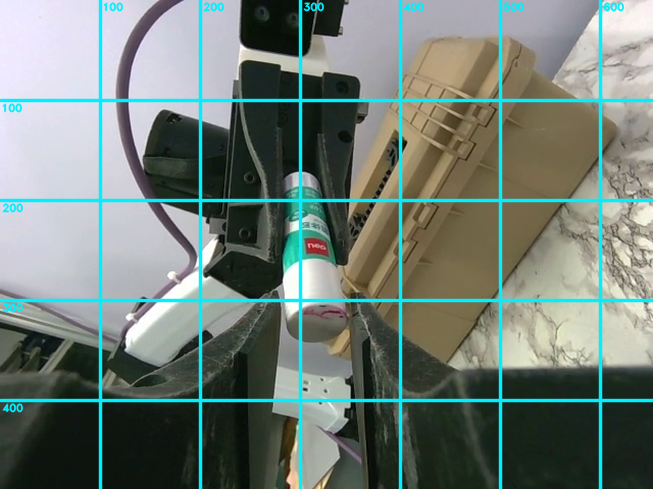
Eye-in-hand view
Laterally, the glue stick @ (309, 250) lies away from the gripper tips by 0.1 centimetres to the left.
